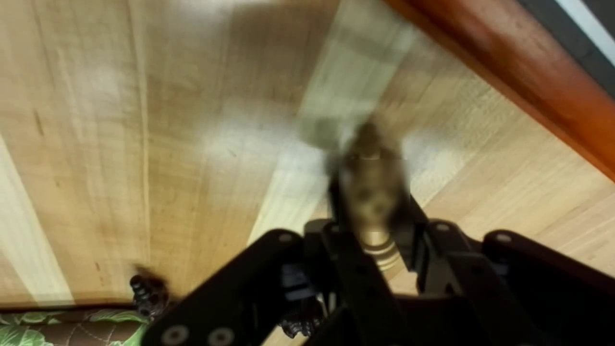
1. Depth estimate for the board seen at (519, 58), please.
9.6 cm
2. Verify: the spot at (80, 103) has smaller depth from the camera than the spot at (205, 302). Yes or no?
No
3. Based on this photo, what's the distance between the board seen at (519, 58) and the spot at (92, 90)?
13.4 cm
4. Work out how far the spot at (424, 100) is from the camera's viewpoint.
12.7 cm
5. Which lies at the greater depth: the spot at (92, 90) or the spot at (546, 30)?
The spot at (92, 90)
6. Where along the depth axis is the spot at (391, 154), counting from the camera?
14.7 cm
